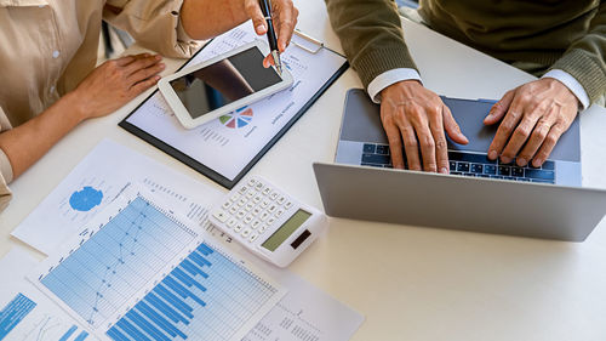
### I need the length of the white calculator. (in meters) Format: JSON
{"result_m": 0.14}

### If you measured the laptop keyboard with a tape, what would you get along its longest side (meters)? Format: JSON
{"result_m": 0.28}

### The black clipboard at x=263, y=149, length end to end (meters)? Format: JSON
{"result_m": 0.30}

### length the document on clipboard at x=243, y=124 please
(in meters) Format: JSON
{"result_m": 0.32}

### the black clipboard at x=263, y=149 broader than 0.1 metres
Format: JSON
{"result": true}

